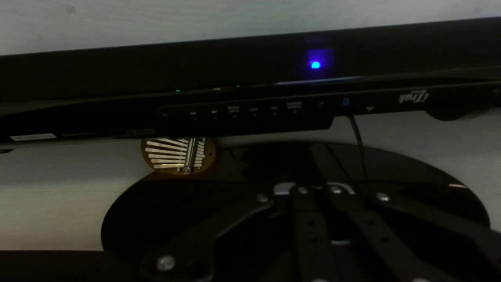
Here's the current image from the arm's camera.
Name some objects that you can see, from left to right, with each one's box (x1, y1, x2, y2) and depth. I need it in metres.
- black soundbar: [0, 18, 501, 143]; 0.176 m
- black oval glass base: [101, 143, 489, 281]; 0.300 m

